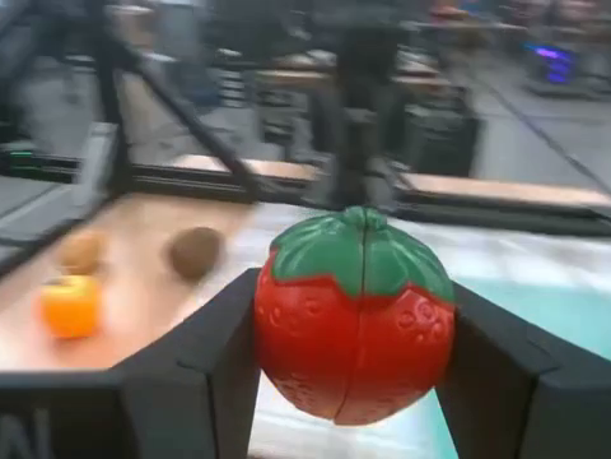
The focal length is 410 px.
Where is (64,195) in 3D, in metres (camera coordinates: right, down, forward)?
(-0.375, -0.052, 0.627)

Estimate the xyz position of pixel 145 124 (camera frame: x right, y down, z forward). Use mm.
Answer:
(-250, -164, 636)

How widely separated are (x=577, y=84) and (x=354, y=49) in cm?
546.9

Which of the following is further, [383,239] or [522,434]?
[383,239]

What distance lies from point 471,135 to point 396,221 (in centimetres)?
196.9

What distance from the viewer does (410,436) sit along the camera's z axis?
0.939 feet

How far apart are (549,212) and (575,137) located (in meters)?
4.059

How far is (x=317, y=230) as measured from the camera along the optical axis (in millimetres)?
86

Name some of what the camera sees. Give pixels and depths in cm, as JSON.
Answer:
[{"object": "red strawberry", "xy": [353, 318], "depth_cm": 7.6}]

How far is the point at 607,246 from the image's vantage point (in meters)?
0.511

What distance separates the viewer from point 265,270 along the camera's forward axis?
88 mm

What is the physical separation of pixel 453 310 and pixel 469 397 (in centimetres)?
1.6

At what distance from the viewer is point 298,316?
0.254 ft

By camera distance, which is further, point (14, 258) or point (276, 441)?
point (14, 258)

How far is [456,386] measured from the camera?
8.2cm

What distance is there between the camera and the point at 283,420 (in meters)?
0.294

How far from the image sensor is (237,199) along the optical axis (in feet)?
2.031

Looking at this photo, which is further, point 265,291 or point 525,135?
point 525,135
